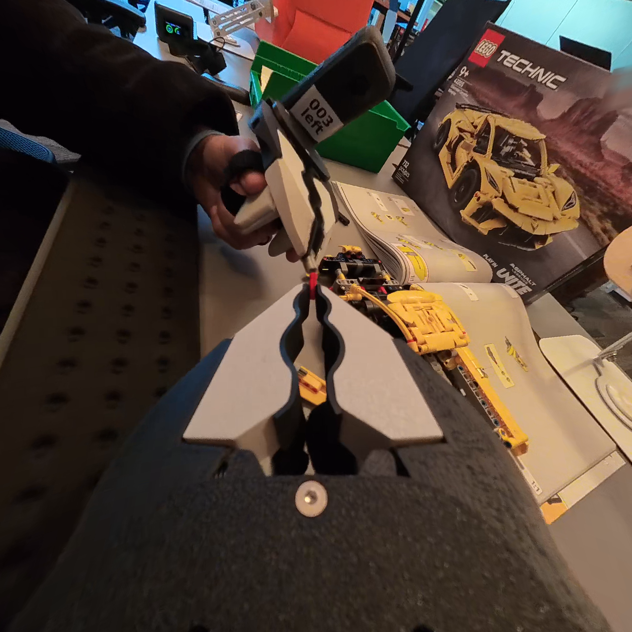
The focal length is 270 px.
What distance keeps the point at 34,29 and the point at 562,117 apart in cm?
59.1

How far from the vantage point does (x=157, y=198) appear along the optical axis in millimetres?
274

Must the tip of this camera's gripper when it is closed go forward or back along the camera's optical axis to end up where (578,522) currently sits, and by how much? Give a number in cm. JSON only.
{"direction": "forward", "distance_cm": 8.2}

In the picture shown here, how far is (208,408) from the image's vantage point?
0.232ft

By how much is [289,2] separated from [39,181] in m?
0.906

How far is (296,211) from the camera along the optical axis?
0.155 meters

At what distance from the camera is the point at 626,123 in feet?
1.059

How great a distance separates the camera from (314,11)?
2.502 ft

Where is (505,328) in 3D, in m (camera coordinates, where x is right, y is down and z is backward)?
(0.253, 0.016, -0.354)

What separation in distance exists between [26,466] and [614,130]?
0.625 meters

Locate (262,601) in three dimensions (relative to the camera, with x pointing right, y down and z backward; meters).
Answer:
(-0.008, 0.042, -0.038)

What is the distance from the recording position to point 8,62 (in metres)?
0.218

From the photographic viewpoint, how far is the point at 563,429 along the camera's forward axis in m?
0.299

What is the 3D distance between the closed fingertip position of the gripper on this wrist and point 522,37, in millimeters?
558

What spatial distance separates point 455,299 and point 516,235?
0.205 m

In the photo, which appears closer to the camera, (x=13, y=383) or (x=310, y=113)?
(x=13, y=383)

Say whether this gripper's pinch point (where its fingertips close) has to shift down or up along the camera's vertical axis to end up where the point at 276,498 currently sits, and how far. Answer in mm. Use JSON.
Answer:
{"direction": "down", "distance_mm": 49}

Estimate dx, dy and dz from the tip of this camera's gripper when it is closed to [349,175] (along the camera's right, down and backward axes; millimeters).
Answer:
(68, -268, -384)

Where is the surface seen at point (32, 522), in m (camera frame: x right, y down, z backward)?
(-0.121, 0.088, -0.113)

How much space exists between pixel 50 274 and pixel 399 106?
1402mm

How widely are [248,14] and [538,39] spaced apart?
15.758 ft

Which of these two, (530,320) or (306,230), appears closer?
(306,230)

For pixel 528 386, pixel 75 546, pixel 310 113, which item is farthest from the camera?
pixel 528 386

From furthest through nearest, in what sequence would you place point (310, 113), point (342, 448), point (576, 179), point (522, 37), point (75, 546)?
point (522, 37) → point (576, 179) → point (310, 113) → point (342, 448) → point (75, 546)

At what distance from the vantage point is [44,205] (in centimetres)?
24.4

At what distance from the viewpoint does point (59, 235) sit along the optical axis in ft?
0.649

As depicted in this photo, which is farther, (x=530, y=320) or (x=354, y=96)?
(x=530, y=320)
